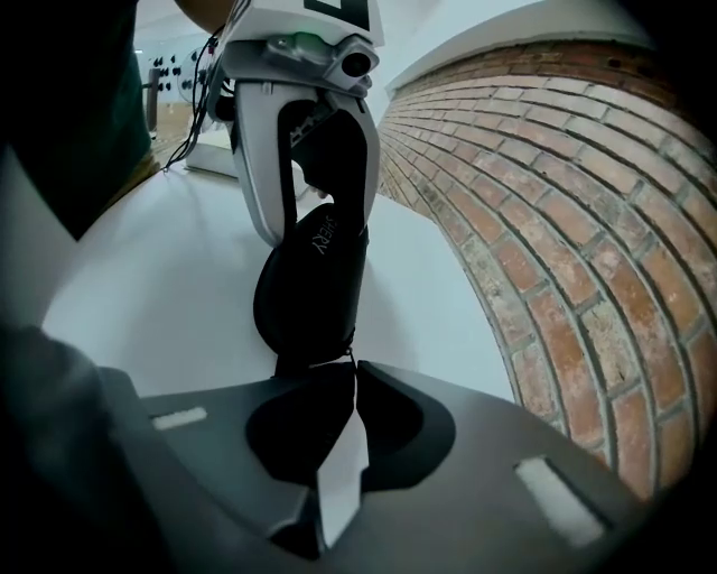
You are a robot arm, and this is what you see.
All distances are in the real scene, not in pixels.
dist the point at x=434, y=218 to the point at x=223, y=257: 52 cm
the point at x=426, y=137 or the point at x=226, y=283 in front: The point at x=226, y=283
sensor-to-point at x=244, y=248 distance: 15 cm
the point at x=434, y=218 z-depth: 47 cm
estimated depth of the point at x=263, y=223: 8 cm
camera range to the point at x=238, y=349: 10 cm
